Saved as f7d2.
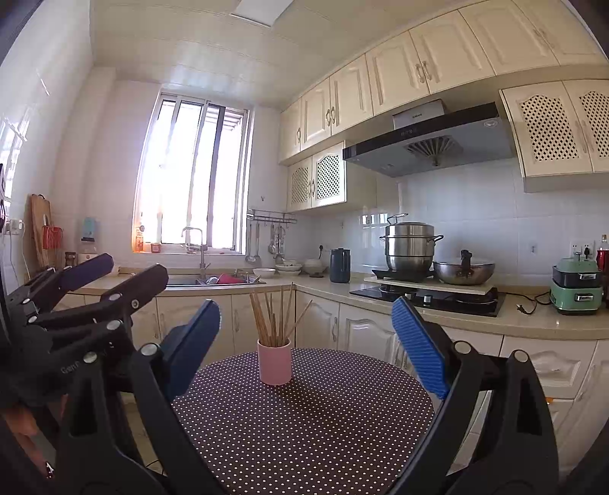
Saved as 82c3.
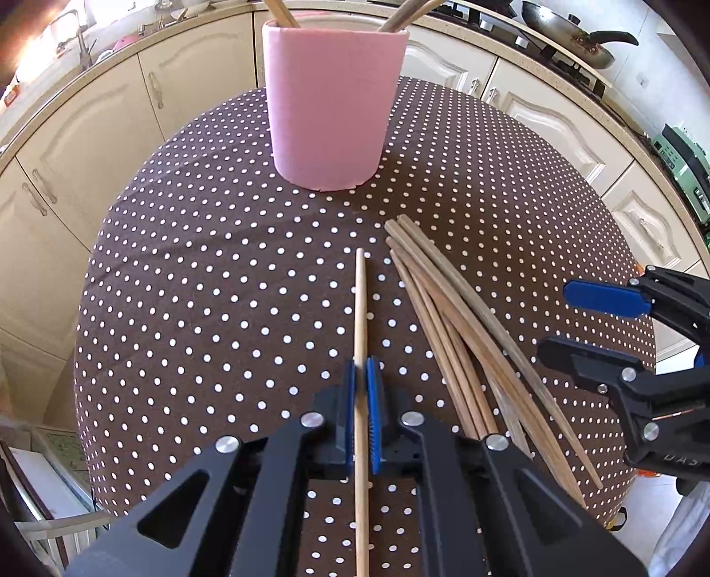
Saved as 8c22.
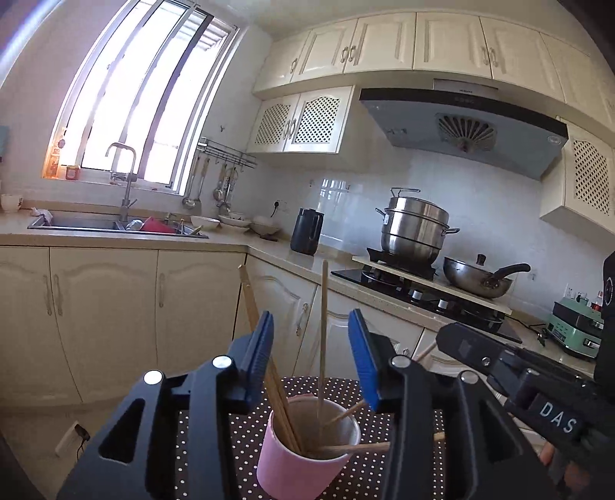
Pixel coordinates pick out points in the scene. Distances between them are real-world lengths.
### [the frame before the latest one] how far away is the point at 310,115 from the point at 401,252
0.09 m

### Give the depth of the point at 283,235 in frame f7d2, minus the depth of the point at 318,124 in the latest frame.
0.93 m

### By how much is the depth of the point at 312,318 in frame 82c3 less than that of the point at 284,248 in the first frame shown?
1.97 m

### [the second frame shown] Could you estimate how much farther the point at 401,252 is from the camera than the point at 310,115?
0.03 m

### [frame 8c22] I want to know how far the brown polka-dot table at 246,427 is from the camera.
0.24 m

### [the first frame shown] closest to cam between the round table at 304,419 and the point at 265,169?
the round table at 304,419

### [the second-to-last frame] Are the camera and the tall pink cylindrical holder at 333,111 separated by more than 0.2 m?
no

